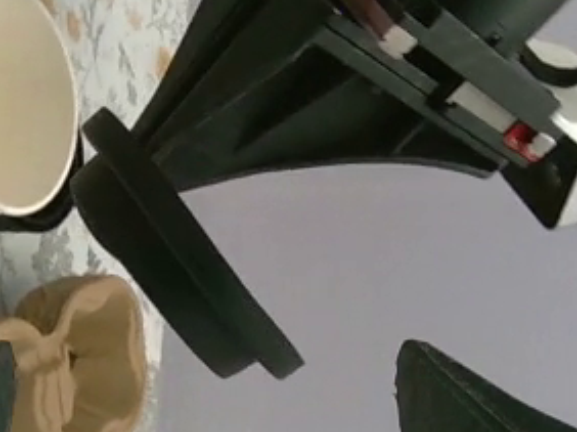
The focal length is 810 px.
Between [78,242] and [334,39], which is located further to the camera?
[78,242]

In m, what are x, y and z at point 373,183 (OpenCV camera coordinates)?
(0.075, -0.029, 0.739)

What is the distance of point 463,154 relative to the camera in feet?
0.86

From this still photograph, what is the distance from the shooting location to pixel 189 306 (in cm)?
19.4

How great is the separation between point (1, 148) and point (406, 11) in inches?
6.95

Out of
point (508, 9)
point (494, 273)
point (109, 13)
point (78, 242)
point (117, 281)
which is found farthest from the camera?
point (494, 273)

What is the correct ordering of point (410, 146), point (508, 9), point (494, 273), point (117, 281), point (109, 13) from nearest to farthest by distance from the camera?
point (508, 9), point (410, 146), point (117, 281), point (109, 13), point (494, 273)

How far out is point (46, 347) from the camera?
409mm

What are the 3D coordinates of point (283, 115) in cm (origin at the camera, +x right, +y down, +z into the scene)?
(-0.2, -2.9, 24.0)

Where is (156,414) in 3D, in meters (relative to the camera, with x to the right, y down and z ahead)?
(-0.119, 0.178, 0.707)

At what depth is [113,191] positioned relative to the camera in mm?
199

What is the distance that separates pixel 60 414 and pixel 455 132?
10.73 inches

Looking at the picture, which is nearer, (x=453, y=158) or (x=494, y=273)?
(x=453, y=158)

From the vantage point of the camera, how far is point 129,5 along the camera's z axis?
68.1 centimetres

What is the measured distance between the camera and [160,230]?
19.3 cm

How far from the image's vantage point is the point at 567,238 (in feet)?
2.24

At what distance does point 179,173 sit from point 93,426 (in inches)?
10.76

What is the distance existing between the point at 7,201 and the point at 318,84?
0.425 feet

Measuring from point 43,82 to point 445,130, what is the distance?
16.7 cm

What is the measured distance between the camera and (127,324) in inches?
19.77

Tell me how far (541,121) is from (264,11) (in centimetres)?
9.0

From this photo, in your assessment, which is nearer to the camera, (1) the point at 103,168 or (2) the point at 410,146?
(1) the point at 103,168

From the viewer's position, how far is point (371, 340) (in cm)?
69.8
